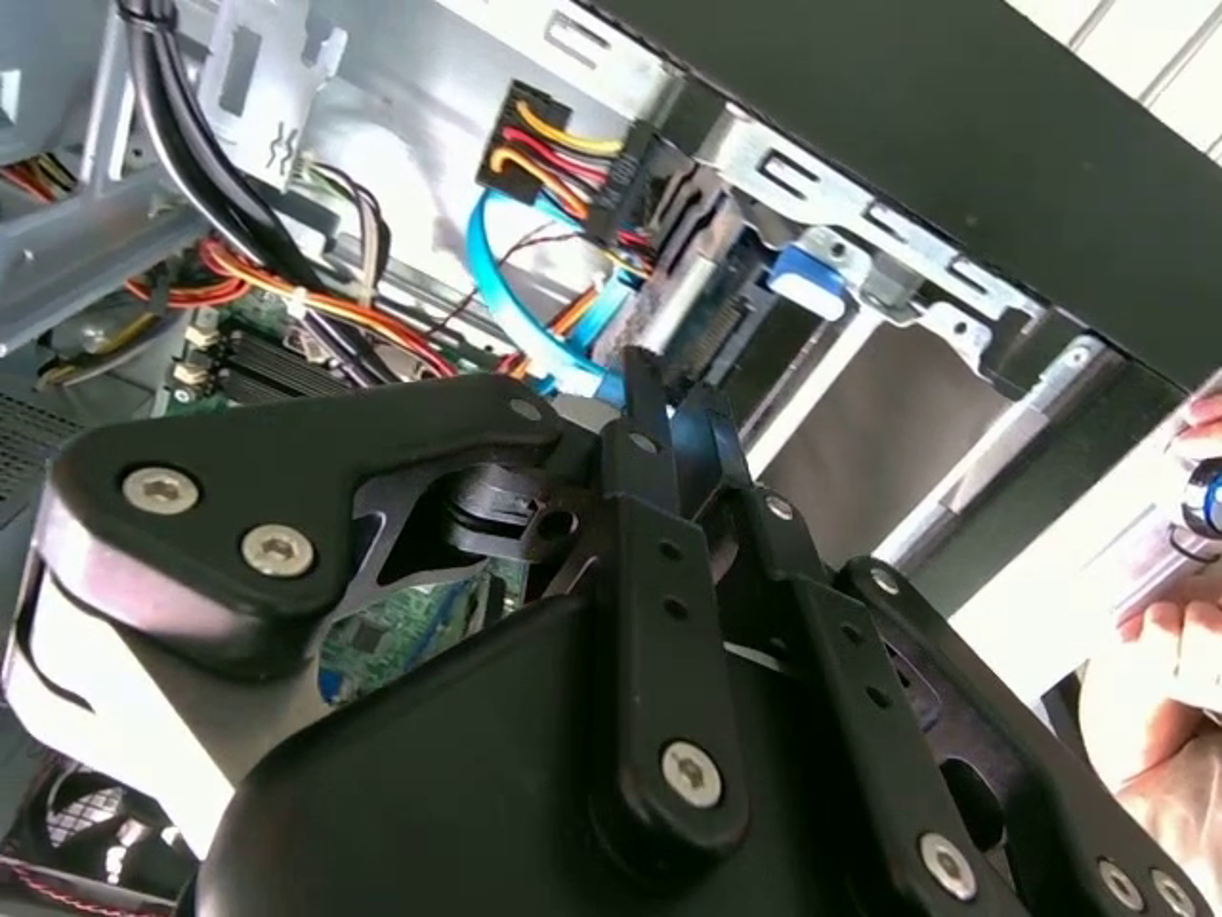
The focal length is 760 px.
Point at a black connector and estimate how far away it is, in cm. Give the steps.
Pixel: (617, 201)
Endpoints: (598, 243), (654, 130)
Size in the image = √((654 - 598)² + (243 - 130)²) = 126 px
Actual size ≈ 2.3 cm
Distance from the camera = focal length × actual size / size in the image = 760 × 2.3 / 126 = 13.9 cm
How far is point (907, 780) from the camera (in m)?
0.074
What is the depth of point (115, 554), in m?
0.064
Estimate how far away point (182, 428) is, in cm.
7.7
